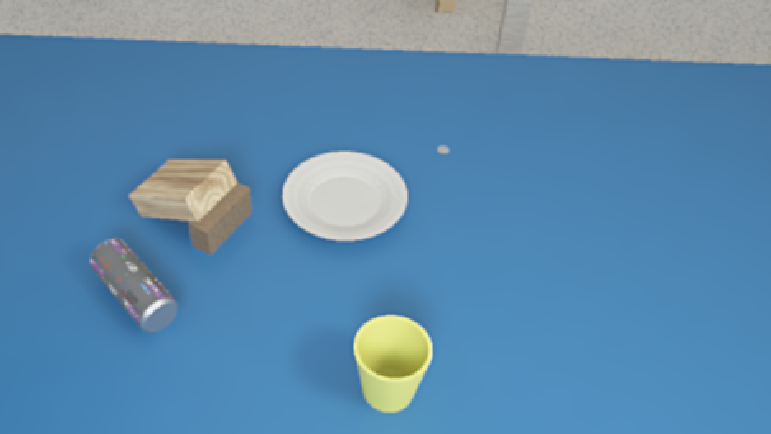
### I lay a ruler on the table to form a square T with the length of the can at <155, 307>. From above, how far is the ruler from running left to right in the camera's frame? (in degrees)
About 47 degrees

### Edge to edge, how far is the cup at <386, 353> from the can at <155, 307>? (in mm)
About 238 mm

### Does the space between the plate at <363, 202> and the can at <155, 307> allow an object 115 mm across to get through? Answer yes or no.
Yes

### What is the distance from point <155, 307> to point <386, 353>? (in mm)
About 280 mm

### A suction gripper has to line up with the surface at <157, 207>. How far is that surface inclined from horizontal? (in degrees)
About 90 degrees

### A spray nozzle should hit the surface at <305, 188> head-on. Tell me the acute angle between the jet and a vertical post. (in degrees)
About 21 degrees

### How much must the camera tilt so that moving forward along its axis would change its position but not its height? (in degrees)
About 47 degrees

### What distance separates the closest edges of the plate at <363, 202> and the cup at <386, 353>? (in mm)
About 186 mm

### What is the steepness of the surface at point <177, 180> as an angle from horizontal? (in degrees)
About 26 degrees

